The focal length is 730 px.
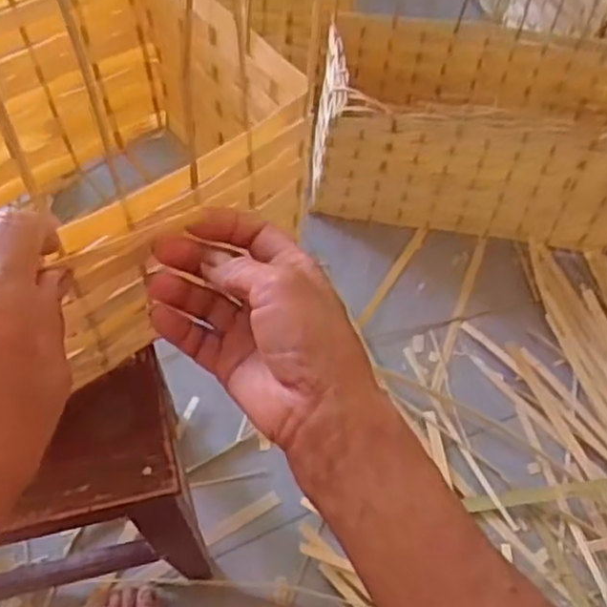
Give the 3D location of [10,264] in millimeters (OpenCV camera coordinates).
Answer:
(-120, -16, 294)

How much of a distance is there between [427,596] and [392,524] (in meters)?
0.033

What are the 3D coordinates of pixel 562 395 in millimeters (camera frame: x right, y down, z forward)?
(337, 122, 958)

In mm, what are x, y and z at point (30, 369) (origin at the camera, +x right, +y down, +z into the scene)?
(-118, 29, 307)

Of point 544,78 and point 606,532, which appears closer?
point 606,532

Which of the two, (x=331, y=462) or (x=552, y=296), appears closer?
(x=331, y=462)

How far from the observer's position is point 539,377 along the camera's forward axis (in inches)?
37.90

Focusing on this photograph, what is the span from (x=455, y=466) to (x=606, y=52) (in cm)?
61.1

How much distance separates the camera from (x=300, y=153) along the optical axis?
1.522ft

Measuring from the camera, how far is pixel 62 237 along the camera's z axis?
0.369 m

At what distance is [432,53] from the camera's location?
106.6 cm

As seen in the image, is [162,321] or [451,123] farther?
[451,123]

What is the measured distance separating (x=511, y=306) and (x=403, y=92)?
1.196 feet

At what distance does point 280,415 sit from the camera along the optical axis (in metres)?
0.335

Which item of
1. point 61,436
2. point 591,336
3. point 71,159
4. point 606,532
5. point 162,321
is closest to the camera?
point 162,321

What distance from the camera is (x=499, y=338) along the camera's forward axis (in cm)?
97.7

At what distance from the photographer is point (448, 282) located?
104.7cm

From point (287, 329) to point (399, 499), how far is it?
90mm

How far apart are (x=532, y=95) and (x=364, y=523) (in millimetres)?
943

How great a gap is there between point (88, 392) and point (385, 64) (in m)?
0.750

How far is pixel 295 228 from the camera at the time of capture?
531 millimetres

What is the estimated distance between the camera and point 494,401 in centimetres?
96.1

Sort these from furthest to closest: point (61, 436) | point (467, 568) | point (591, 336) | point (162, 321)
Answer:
1. point (591, 336)
2. point (61, 436)
3. point (162, 321)
4. point (467, 568)
